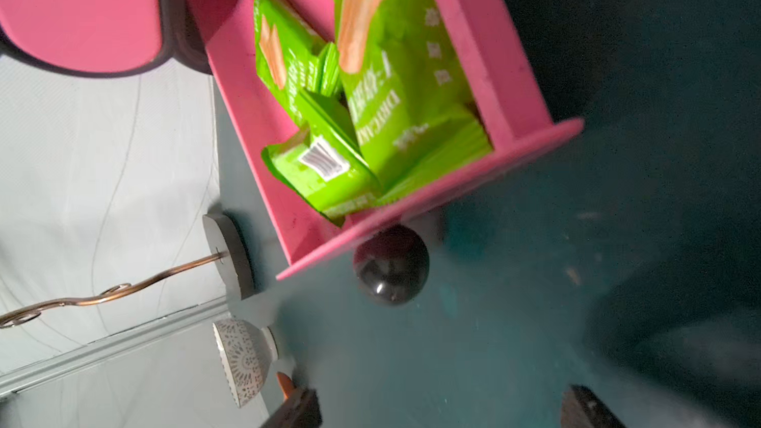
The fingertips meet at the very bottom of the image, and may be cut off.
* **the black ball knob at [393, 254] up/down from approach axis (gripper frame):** 19 mm up
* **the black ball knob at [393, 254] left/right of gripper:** left
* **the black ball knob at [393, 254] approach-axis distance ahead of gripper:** 46 mm
